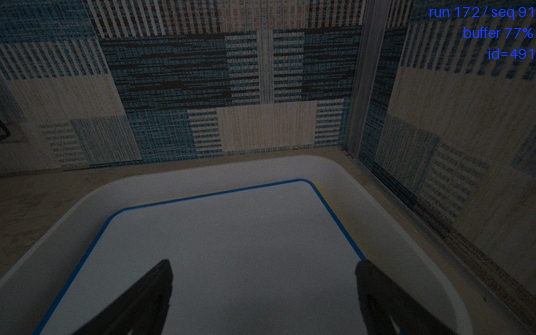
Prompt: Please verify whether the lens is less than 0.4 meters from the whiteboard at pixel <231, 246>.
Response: Yep.

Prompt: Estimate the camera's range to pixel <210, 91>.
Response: Roughly 0.446 meters.

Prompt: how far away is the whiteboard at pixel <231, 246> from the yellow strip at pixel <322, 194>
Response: Roughly 0.166 meters.

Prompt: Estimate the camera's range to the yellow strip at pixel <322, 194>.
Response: Roughly 0.312 meters.

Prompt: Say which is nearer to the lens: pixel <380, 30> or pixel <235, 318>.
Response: Pixel <235, 318>.

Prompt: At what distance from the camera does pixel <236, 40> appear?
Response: Roughly 0.404 meters.

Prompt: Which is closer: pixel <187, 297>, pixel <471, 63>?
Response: Pixel <187, 297>.

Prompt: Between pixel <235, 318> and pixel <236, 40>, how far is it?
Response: Roughly 0.447 meters.

